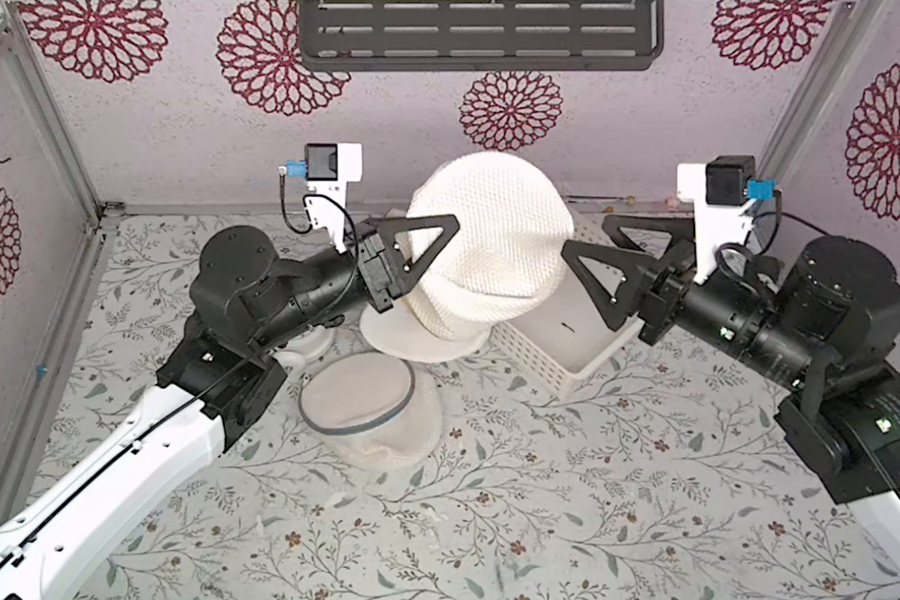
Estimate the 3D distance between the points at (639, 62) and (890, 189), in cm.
38.2
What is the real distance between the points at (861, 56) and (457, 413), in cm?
77.1
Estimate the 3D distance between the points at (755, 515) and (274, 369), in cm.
68.4
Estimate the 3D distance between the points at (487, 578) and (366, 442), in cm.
21.8
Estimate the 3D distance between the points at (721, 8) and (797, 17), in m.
0.119
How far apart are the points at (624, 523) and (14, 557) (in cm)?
71.1
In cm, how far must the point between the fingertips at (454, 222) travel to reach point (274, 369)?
20.4
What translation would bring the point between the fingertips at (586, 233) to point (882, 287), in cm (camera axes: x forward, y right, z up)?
-16.7, 14.0, -4.3
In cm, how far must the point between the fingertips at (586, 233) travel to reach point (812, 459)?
23.9
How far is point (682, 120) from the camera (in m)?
1.166
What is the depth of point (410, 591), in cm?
83.5
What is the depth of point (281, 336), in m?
0.583
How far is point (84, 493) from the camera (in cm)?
46.1
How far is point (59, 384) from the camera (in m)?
1.029
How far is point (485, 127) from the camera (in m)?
1.183
